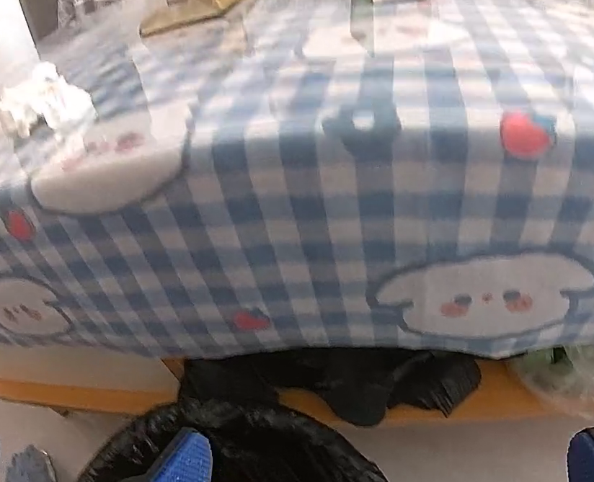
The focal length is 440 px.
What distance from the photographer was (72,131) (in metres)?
0.24

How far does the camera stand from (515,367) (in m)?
0.35

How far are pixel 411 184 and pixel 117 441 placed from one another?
0.29 metres

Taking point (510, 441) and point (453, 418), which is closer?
point (453, 418)

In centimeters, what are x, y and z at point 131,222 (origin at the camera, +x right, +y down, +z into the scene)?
(-8.5, -1.2, 21.7)

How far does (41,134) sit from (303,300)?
0.21 m

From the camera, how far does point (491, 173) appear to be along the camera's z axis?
0.546ft

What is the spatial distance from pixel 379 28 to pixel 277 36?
66 mm

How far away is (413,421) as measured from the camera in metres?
0.37

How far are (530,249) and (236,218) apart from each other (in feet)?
0.46

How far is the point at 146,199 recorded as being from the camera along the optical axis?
0.672ft

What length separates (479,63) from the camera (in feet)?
0.65

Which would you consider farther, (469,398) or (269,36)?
(469,398)

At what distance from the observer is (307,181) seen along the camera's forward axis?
0.19 metres

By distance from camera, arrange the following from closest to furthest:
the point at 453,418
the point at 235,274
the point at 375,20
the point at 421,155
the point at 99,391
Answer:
the point at 421,155
the point at 235,274
the point at 375,20
the point at 453,418
the point at 99,391

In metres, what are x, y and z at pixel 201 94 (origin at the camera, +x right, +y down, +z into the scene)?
(-0.053, -0.078, 0.224)

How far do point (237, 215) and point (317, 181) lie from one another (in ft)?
0.14

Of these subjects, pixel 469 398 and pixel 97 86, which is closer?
pixel 97 86

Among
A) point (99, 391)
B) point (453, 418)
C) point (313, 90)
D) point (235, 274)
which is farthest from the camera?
point (99, 391)

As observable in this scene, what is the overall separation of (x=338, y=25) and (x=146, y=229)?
0.17m

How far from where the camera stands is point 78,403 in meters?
0.47

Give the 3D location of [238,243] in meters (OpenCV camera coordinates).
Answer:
(-0.029, 0.001, 0.219)

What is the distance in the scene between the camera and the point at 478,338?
0.25 meters
